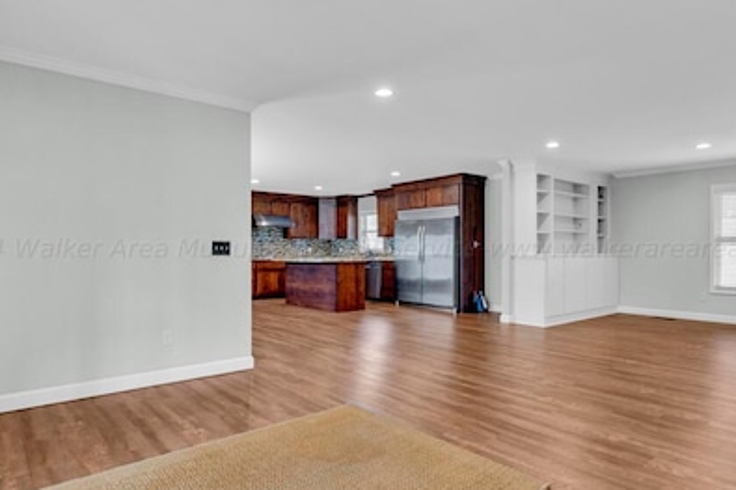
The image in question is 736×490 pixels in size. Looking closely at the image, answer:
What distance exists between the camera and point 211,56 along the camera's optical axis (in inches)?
128

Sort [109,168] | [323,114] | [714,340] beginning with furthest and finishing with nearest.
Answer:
1. [714,340]
2. [323,114]
3. [109,168]

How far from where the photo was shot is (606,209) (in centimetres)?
813

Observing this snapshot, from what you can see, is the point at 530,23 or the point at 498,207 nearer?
the point at 530,23

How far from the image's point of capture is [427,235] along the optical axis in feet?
27.6

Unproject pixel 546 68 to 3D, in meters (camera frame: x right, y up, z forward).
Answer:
(1.22, 1.20, 3.31)

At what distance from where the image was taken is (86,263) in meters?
3.59

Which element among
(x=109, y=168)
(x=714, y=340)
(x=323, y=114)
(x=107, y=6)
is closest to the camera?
(x=107, y=6)

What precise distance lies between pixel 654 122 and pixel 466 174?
11.6ft

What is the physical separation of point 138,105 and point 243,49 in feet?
3.88

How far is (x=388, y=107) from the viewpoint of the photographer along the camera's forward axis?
4305 millimetres

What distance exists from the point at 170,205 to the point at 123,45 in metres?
1.22

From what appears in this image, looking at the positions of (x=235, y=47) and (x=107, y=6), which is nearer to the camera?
(x=107, y=6)

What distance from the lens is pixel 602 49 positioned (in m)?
2.98

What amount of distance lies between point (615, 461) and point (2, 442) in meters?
3.30

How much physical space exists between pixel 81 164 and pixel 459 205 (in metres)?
5.62

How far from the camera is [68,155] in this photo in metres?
3.52

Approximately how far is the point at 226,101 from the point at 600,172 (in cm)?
622

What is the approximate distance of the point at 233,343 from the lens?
14.1 ft

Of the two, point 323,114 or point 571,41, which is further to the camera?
point 323,114

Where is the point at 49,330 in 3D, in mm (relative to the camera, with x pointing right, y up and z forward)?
(-2152, -581, 3447)

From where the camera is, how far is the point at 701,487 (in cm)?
220

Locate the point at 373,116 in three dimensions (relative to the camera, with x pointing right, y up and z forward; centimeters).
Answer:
(6, 120, 462)
